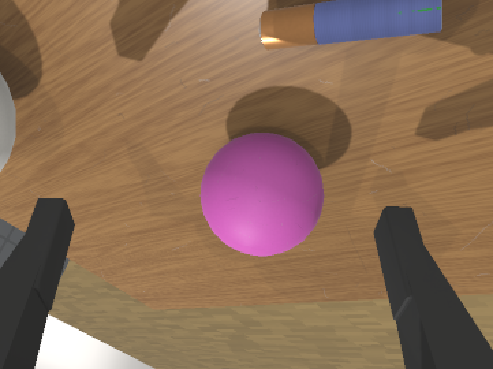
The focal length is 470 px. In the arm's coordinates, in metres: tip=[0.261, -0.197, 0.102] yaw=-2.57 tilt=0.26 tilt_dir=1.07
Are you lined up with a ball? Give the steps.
Ball: pixel (262, 194)
Where the gripper would land: (229, 196)
Error right in the picture ≈ 0.010 m
Error up in the picture ≈ 0.003 m
Picture right, in the arm's axes = (cos(yaw), sin(yaw)) = (cos(-2.57), sin(-2.57)) = (-0.841, -0.541)
Picture up, in the arm's axes = (-sin(yaw), cos(yaw)) = (0.541, -0.841)
Move = error right × picture right + error up × picture up = 0.010 × (-0.841, -0.541) + 0.003 × (0.541, -0.841) = (-0.007, -0.008) m
Goal = tip + move = (0.261, -0.197) + (-0.007, -0.008) = (0.254, -0.205) m
Distance to move = √((-0.007)² + (-0.008)²) = 0.011 m
Lined up (within 0.02 m)? 0.011 < 0.02, so yes
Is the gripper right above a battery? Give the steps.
Battery: pixel (354, 19)
Where the gripper would land: (229, 196)
Error right in the picture ≈ 0.024 m
Error up in the picture ≈ 0.052 m
Picture right, in the arm's axes = (cos(yaw), sin(yaw)) = (cos(-2.57), sin(-2.57)) = (-0.841, -0.541)
Picture up, in the arm's axes = (-sin(yaw), cos(yaw)) = (0.541, -0.841)
Move = error right × picture right + error up × picture up = 0.024 × (-0.841, -0.541) + 0.052 × (0.541, -0.841) = (0.008, -0.057) m
Goal = tip + move = (0.261, -0.197) + (0.008, -0.057) = (0.269, -0.254) m
Distance to move = √(0.008² + (-0.057)²) = 0.058 m
Lined up (within 0.02 m)? 0.058 ≥ 0.02, so no
